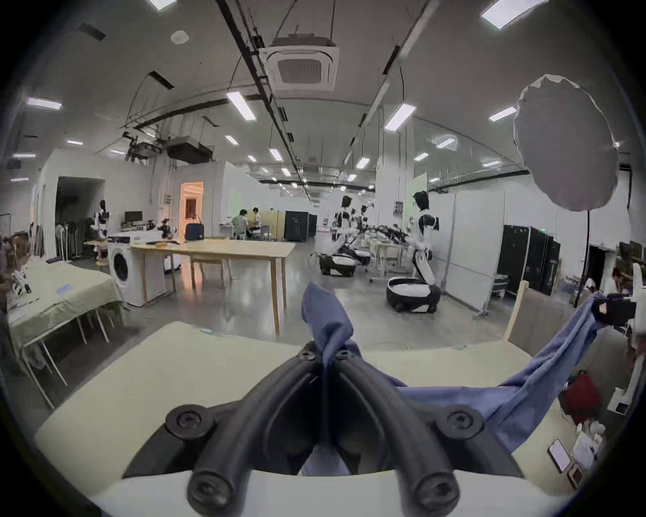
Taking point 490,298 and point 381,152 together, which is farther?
point 381,152

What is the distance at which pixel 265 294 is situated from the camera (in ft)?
8.38

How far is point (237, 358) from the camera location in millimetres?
659

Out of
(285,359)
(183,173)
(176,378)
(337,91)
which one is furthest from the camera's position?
(183,173)

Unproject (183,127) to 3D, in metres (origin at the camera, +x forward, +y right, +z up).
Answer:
(4.743, -5.219, 4.952)

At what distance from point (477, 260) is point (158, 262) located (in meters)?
4.27

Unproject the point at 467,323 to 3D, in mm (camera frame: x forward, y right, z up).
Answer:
(1872, 1811, -807)

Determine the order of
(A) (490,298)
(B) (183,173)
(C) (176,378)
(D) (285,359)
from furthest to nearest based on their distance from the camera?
(B) (183,173)
(A) (490,298)
(D) (285,359)
(C) (176,378)

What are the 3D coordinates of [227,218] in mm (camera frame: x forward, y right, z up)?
(6323, -3469, 1469)

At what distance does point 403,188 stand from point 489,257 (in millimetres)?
3911

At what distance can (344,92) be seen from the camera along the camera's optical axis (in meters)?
4.19

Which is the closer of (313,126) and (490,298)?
(490,298)

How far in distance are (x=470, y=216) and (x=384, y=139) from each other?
411.6 cm

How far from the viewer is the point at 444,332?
1724 mm

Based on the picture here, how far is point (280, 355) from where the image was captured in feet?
2.39

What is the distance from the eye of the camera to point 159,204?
16.696 feet

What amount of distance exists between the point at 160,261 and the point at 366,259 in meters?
4.19

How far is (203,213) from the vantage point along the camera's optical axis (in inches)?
231.10

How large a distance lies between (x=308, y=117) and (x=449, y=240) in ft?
21.10

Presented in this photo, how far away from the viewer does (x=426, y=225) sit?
6.542 feet

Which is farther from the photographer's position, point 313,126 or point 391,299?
point 313,126

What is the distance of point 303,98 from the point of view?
4716 mm

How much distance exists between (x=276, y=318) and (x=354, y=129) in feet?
24.56
